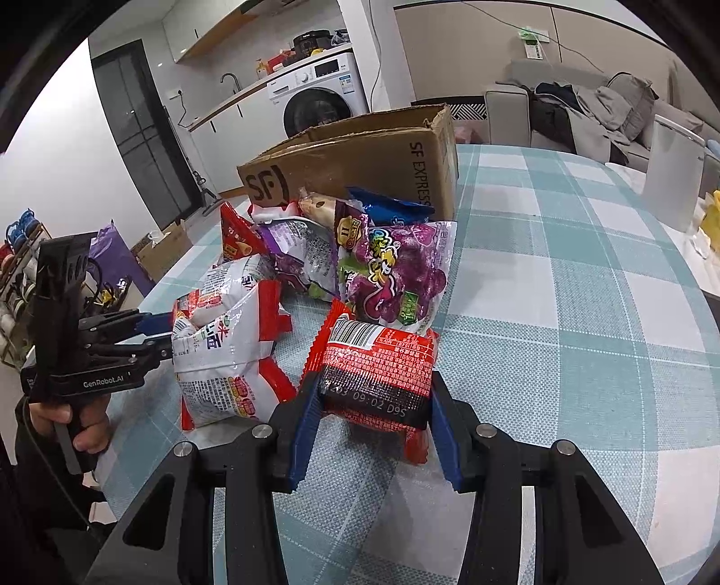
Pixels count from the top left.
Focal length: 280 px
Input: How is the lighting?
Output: The room is brightly and fairly evenly lit.
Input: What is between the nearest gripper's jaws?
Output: A red and black packet is between the nearest gripper's jaws.
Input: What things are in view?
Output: Snack packets, cardboard boxes, grippers, table, washing machine, sofa
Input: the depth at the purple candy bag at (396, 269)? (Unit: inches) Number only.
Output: 6.7
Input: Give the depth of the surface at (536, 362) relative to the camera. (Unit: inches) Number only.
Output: 5.7
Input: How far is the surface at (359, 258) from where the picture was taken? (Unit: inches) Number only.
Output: 6.8
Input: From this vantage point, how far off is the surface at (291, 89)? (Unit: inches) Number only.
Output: 50.4
